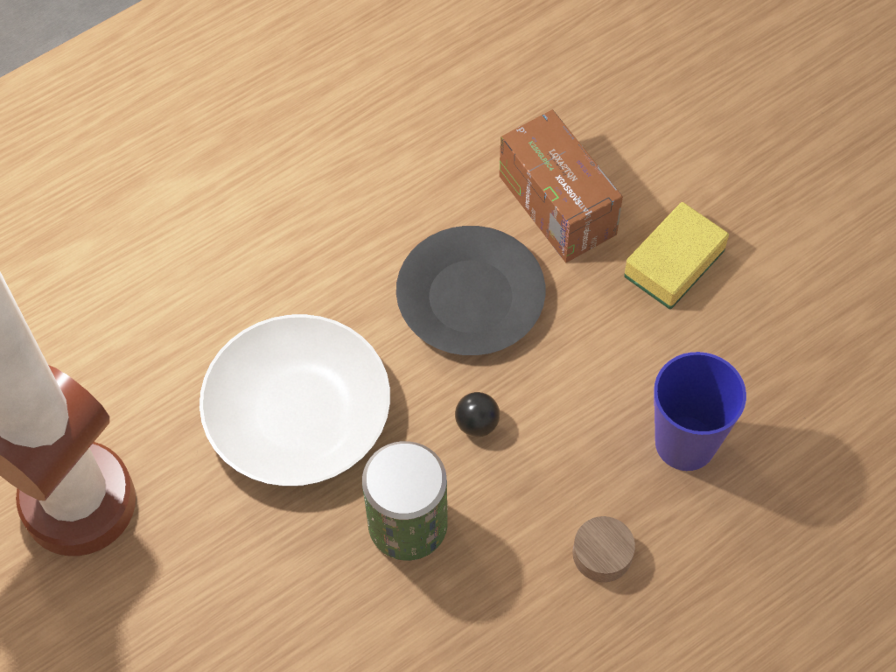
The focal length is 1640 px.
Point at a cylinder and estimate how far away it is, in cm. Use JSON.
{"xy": [603, 549], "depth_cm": 148.7}
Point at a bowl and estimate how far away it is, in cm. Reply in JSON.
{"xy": [295, 400], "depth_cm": 158.2}
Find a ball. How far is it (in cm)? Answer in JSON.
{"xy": [477, 414], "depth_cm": 153.3}
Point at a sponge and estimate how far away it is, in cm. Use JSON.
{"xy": [675, 255], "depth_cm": 162.2}
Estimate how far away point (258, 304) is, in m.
1.637
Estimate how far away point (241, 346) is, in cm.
158.5
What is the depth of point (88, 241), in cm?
167.3
